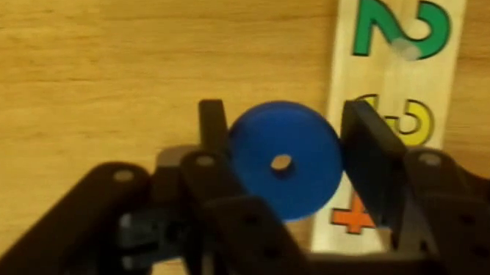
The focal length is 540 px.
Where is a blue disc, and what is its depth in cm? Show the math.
Location: (279, 131)
Opposite edges: (240, 116), (333, 193)
Size in the image = sqrt((333 - 240)^2 + (193 - 116)^2) = 121 px
Physical size ≈ 3.7 cm
Depth = focal length * physical size / size in the image = 540 * 3.7 / 121 = 16.5 cm
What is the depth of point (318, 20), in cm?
25.4
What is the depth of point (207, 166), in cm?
12.3
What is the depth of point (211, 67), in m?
0.27
